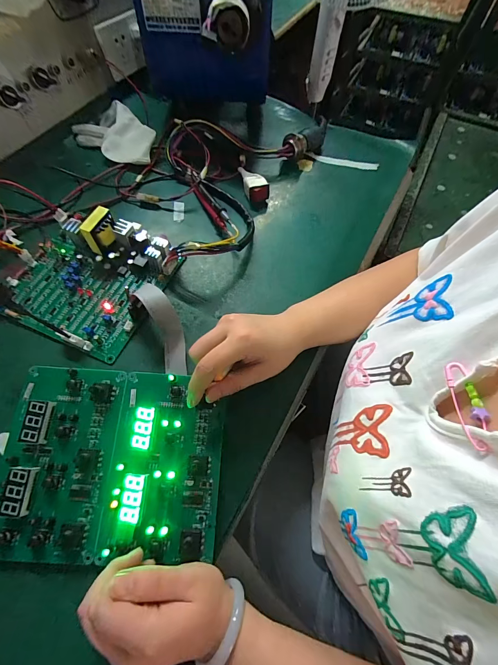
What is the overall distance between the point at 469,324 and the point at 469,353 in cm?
2.3

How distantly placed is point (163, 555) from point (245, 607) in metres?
0.080

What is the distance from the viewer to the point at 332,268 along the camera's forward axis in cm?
44.5

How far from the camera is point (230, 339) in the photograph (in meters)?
0.281

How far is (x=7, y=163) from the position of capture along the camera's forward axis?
18.15 inches

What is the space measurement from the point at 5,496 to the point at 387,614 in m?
0.309

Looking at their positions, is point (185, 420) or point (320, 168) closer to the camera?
point (185, 420)

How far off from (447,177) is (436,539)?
0.723 m

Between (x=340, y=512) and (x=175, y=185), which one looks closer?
(x=340, y=512)

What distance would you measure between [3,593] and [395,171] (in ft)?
2.346

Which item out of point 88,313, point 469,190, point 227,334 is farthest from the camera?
point 469,190

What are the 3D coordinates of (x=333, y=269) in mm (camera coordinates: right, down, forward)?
(122, -91, 445)

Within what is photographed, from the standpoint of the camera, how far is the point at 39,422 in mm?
289

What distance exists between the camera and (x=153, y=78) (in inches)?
20.11

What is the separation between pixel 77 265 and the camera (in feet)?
1.313

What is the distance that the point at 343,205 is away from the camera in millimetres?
493

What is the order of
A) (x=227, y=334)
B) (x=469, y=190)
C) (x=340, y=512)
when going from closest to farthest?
(x=340, y=512) → (x=227, y=334) → (x=469, y=190)

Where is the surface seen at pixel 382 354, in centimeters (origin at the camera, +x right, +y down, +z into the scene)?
(11.6, 1.9, 26.9)

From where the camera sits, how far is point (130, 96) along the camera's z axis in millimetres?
555

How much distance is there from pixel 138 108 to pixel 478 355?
64.6cm

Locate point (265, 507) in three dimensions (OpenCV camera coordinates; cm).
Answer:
(2.2, 24.0, 42.5)

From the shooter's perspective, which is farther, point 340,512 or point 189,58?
point 189,58

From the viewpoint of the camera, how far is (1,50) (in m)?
0.425
